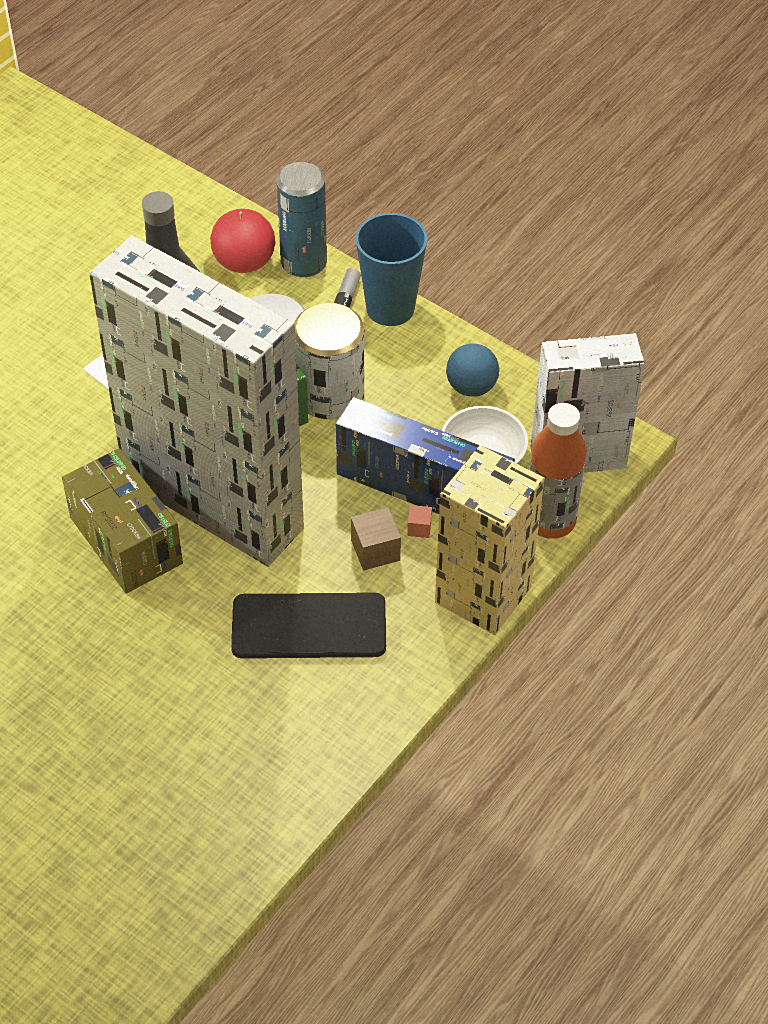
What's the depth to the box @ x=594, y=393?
It's roughly 1.87 m from the lens.
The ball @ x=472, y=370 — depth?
Looks like 1.99 m.
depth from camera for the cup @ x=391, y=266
Approximately 2.00 m.
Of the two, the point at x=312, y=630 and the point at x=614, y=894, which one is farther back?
I think the point at x=614, y=894.
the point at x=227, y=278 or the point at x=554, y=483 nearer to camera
The point at x=554, y=483 is closer to the camera.
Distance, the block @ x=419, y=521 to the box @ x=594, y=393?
About 0.22 m.
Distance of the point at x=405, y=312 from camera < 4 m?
Yes.
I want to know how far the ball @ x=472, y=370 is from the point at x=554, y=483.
Around 0.20 m, point to point.
